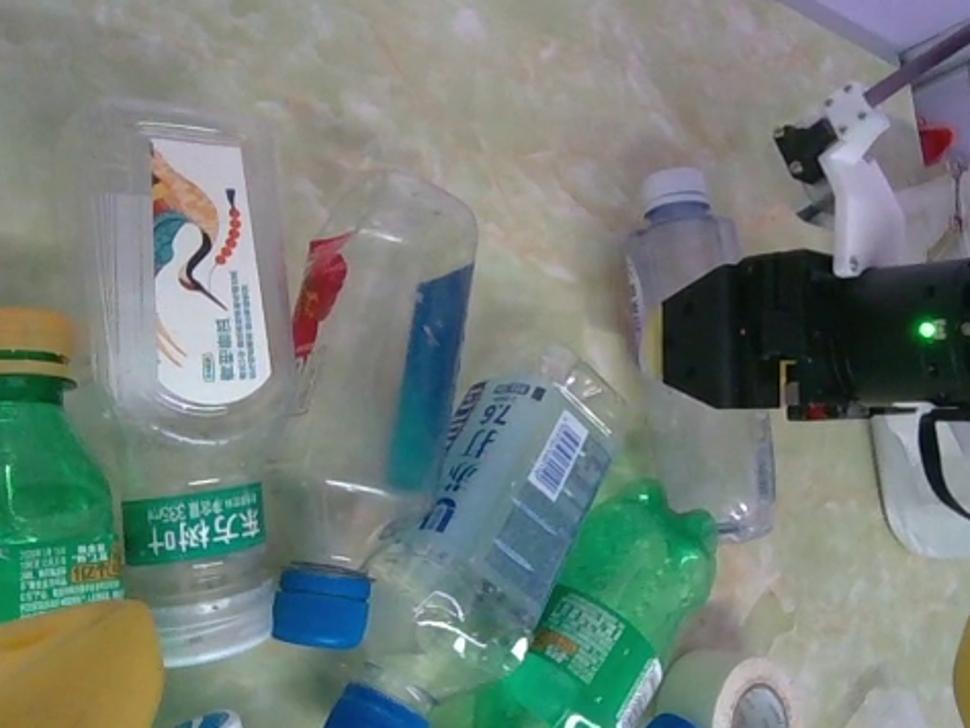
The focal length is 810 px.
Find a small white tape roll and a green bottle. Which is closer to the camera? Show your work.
Small white tape roll: pixel (735, 696), depth ≈ 36.3 cm
Green bottle: pixel (561, 716), depth ≈ 28.4 cm
Comparison: 28.4 < 36.3
Closer to the camera: green bottle
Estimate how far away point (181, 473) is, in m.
0.230
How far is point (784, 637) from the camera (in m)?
0.447
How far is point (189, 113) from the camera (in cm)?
23.7
